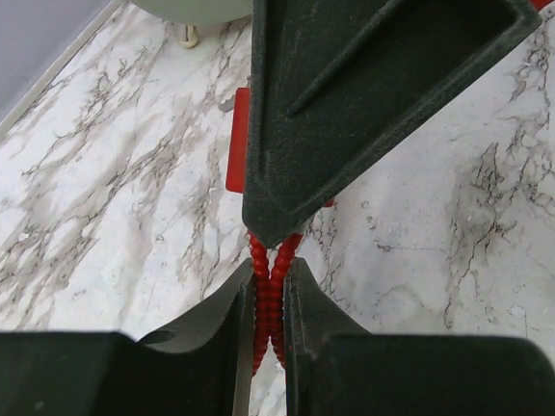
The distance between the camera and the surface at (89, 87) comes out to 0.448 m.
Measured from the camera, the farther of the surface at (61, 162) and the surface at (263, 384) is the surface at (61, 162).
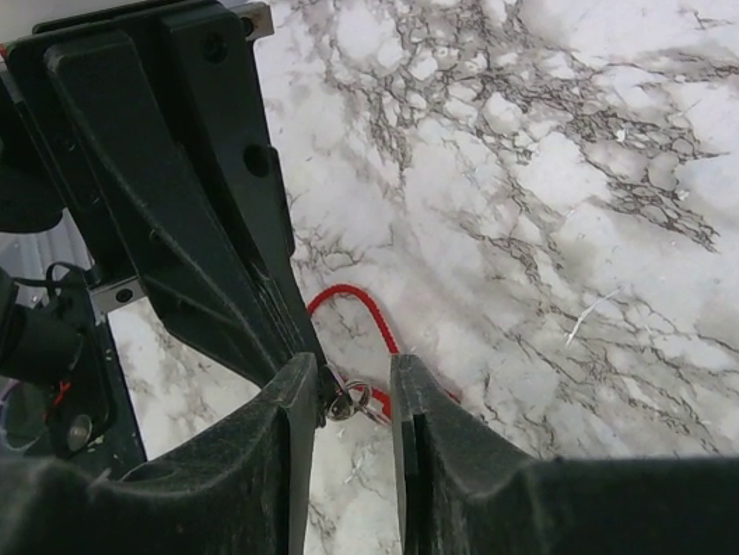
The distance between the camera and the surface at (444, 395) comes out to 0.108 m.
Measured from the camera, the farther of the surface at (286, 107) and the surface at (585, 77) is the surface at (286, 107).
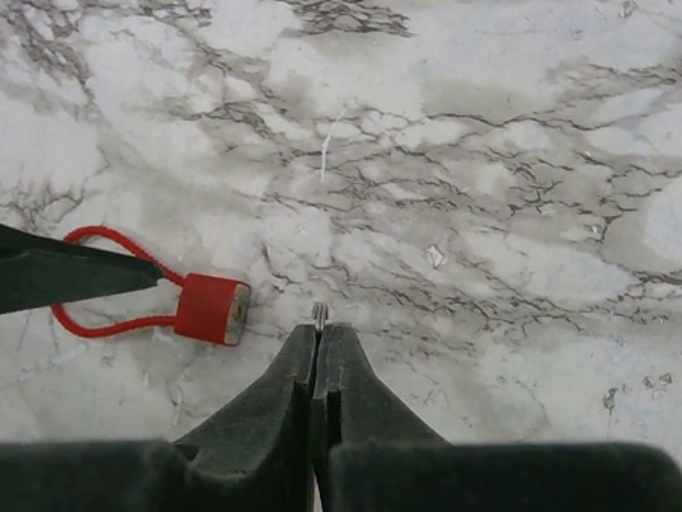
The distance between the camera and the surface at (180, 169) comes out to 0.341 m.
Measured from the camera, the farther of the surface at (343, 117) and the surface at (18, 132) is the surface at (18, 132).
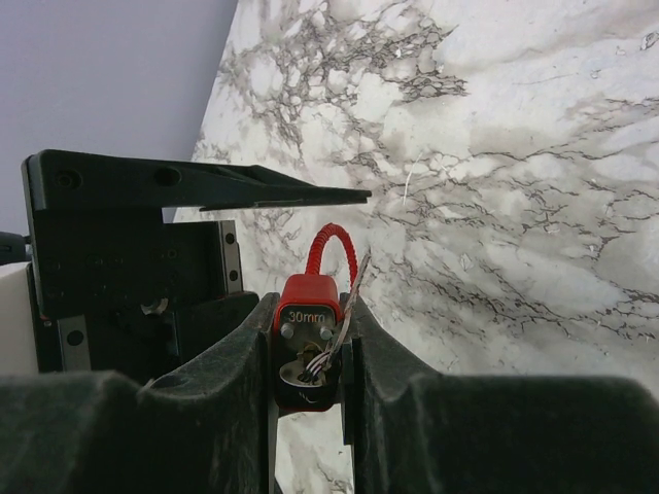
The distance between the camera and the surface at (450, 284) comes out to 0.265 m.
Measured from the camera, the farther of the surface at (403, 37) and the surface at (542, 337) is the surface at (403, 37).
